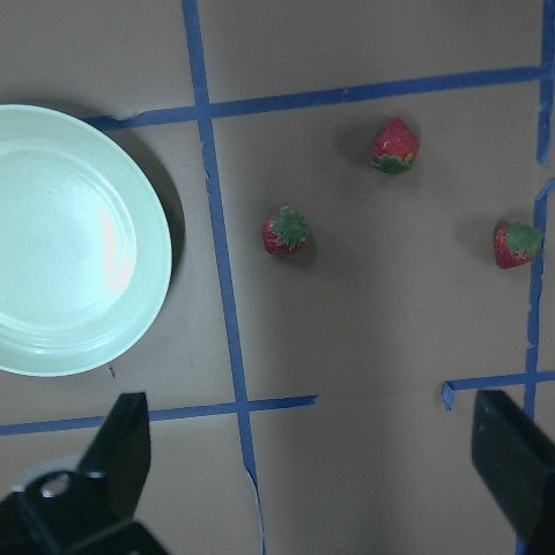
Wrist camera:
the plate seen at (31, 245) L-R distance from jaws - 19 centimeters left.
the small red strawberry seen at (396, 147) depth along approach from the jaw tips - 22 centimeters.
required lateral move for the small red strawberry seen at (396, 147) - Right.
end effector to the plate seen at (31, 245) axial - 24 centimeters.
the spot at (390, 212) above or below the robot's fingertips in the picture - Above.
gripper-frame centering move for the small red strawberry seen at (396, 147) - 7 centimeters right, 8 centimeters up.
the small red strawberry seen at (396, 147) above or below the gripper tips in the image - Above.
